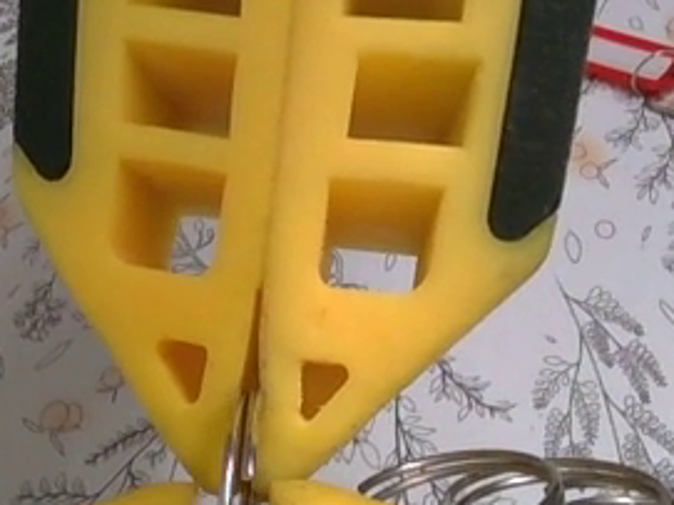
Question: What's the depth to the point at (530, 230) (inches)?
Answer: 3.5 in or so.

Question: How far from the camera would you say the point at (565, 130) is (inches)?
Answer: Close to 3.4 in.

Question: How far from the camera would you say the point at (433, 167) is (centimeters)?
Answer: Looks like 8.8 cm.

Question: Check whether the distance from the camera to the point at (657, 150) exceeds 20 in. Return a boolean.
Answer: False

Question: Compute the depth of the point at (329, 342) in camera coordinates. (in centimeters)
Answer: About 9.1 cm.

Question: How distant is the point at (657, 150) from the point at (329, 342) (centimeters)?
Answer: 24.9 cm

